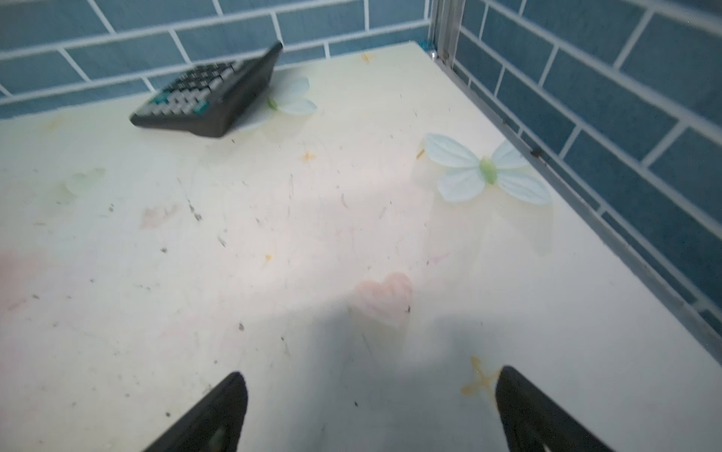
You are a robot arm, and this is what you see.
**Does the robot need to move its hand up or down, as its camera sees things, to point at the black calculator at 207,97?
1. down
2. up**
2. up

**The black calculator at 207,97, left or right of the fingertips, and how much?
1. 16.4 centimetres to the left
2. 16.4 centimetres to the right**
1. 16.4 centimetres to the left

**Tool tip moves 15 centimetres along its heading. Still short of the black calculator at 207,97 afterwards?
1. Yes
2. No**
1. Yes

